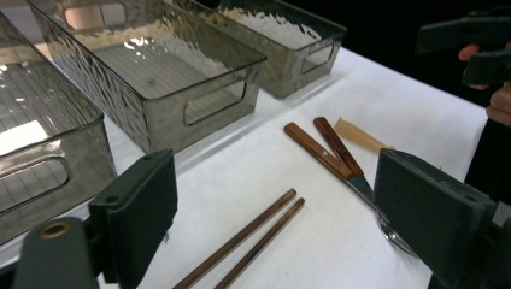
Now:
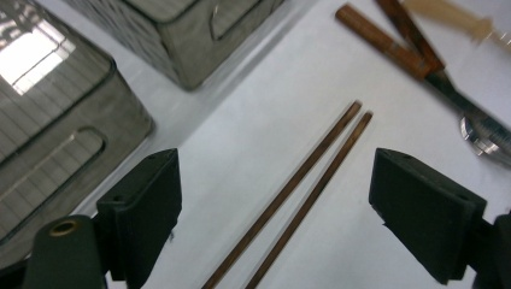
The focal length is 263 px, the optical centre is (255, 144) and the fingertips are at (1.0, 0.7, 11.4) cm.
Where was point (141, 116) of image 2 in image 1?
[108, 169]
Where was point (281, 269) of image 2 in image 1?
out of view
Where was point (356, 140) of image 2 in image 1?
[289, 218]
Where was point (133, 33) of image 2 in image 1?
[125, 110]
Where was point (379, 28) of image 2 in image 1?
[314, 140]
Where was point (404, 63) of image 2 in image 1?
[331, 167]
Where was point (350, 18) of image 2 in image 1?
[293, 131]
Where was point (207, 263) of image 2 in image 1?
out of view
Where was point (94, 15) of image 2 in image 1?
[100, 98]
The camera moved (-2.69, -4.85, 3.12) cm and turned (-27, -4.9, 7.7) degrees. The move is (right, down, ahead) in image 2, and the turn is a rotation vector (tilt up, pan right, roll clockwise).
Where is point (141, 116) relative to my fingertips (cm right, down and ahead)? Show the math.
Match in image 1: (108, 169)
Lens distortion: small
Without the rotation = (108, 169) rotated by (27, 4.9, -7.7) degrees = (126, 61)
Disparity in y = 61 - 116 = -55 px
Pixels from centre = 61 - 144 = -83 px
Depth = (focal length · move down - pixels from centre · move ahead) / disparity = (263 · (-4.85) - (-83) · 3.12) / (-55) = (-1275.55 - (-258.96)) / (-55) = -1016.59 / (-55) = 18.5 cm
Right of the camera = (x - centre x) · depth / focal length = (141 - 255) · 18.5 / 263 = -8.0 cm
Down from the camera = (y - centre y) · depth / focal length = (116 - 144) · 18.5 / 263 = -2.0 cm
From the fingertips = (right, down, depth) - fingertips = (-8.0, -2.0, 18.5) - (1.0, 0.7, 11.4) = (-9.0, -2.7, 7.1) cm
Between the fingers? no
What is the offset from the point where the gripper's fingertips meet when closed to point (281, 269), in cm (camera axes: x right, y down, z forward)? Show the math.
Match in image 1: out of view, so can't triangulate
Depth by eye ≈ 17.5 cm
Right of the camera = (x - centre x) · depth / focal length = (281 - 255) · 17.5 / 263 = 1.7 cm
Down from the camera = (y - centre y) · depth / focal length = (269 - 144) · 17.5 / 263 = 8.3 cm
From the fingertips = (right, down, depth) - fingertips = (1.7, 8.3, 17.5) - (1.0, 0.7, 11.4) = (0.7, 7.6, 6.1) cm
Between the fingers? no
